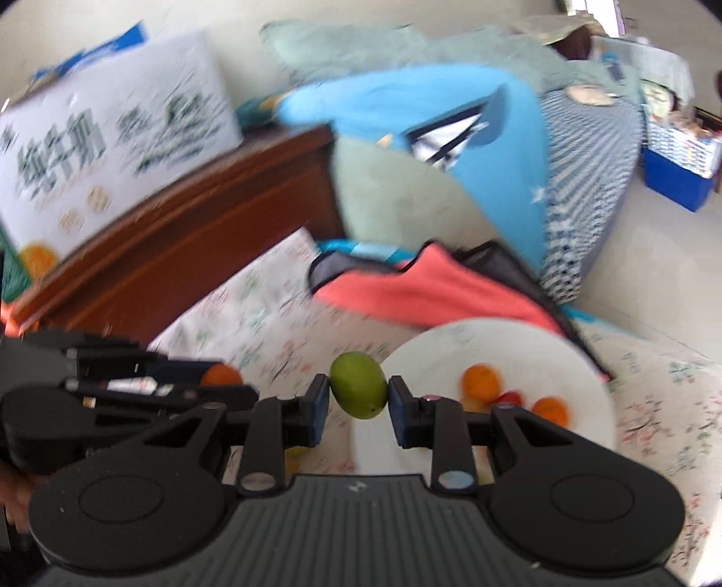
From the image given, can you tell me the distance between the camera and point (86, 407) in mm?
99

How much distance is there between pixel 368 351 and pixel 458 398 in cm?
10.4

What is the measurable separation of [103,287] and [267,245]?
0.752 feet

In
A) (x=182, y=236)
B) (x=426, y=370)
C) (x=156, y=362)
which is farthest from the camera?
(x=182, y=236)

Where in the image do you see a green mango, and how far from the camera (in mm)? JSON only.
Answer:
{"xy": [359, 391], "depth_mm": 135}

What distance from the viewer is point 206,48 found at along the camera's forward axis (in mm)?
330

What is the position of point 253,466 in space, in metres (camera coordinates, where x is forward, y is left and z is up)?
(0.061, 0.021, -0.033)

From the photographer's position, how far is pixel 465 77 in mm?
262

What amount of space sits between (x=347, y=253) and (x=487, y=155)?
0.659 ft

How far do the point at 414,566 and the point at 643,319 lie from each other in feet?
2.989

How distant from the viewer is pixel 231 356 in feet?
1.181

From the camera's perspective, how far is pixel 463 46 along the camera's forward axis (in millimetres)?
826

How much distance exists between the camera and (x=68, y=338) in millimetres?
150

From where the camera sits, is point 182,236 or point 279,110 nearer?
point 182,236

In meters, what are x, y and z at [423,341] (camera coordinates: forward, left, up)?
(0.297, -0.061, -0.033)

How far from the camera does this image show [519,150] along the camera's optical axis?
268 millimetres

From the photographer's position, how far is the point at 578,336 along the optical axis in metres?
0.257

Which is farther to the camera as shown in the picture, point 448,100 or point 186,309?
point 186,309
